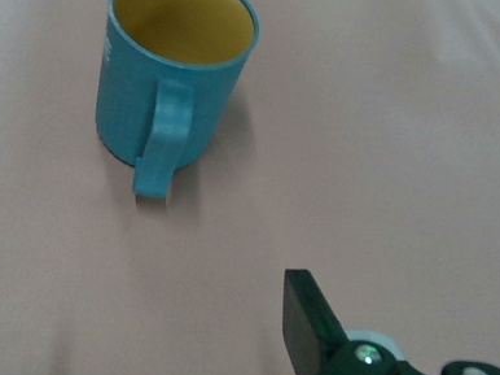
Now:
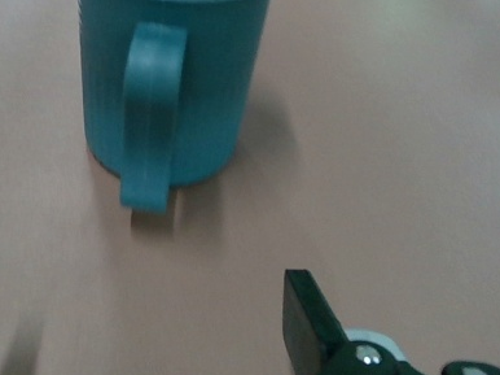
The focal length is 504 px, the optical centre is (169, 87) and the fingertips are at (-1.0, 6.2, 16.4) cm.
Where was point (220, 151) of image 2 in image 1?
[201, 145]
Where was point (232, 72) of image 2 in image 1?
[218, 104]
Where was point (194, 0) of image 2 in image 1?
[202, 69]
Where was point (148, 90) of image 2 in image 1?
[167, 133]
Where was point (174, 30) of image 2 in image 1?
[185, 86]
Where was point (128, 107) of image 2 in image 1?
[152, 142]
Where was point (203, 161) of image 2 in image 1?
[189, 155]
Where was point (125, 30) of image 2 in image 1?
[147, 78]
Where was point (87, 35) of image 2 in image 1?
[113, 72]
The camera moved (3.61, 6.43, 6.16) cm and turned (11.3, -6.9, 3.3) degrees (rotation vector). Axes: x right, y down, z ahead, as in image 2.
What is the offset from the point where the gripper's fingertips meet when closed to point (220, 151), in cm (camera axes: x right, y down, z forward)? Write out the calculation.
In image 1: (201, 145)
Lens distortion: small
Without the rotation = (201, 145) rotated by (-11.3, 6.9, -3.3) degrees = (272, 247)
Shift in y = 247 − 151 = 96 px
Pixels from centre = 247 − 87 = 160 px
Depth = (focal length × move down − pixels from centre × move ahead) / shift = (504 × 6.43 − 160 × 6.16) / 96 = (3240.72 − 985.6) / 96 = 2255.12 / 96 = 23.5 cm
Right of the camera = (x − centre x) × depth / focal length = (220 − 169) × 23.5 / 504 = 2.4 cm
Down from the camera = (y − centre y) × depth / focal length = (151 − 87) × 23.5 / 504 = 3.0 cm
From the fingertips = (right, down, depth) − fingertips = (2.4, 3.0, 23.5) − (-1.0, 6.2, 16.4) = (3.4, -3.2, 7.1) cm
Would the fingertips close on that exact spot? no
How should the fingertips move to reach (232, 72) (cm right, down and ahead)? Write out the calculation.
In image 1: (218, 104)
Lens distortion: small
Without the rotation = (218, 104) rotated by (-11.3, 6.9, -3.3) degrees = (287, 202)
Shift in y = 202 − 72 = 130 px
Pixels from centre = 202 − 87 = 115 px
Depth = (focal length × move down − pixels from centre × move ahead) / shift = (504 × 6.43 − 115 × 6.16) / 130 = (3240.72 − 708.4) / 130 = 2532.32 / 130 = 19.5 cm
Right of the camera = (x − centre x) × depth / focal length = (232 − 169) × 19.5 / 504 = 2.4 cm
Down from the camera = (y − centre y) × depth / focal length = (72 − 87) × 19.5 / 504 = -0.6 cm
From the fingertips = (right, down, depth) − fingertips = (2.4, -0.6, 19.5) − (-1.0, 6.2, 16.4) = (3.4, -6.8, 3.1) cm
Would the fingertips close on that exact spot? no
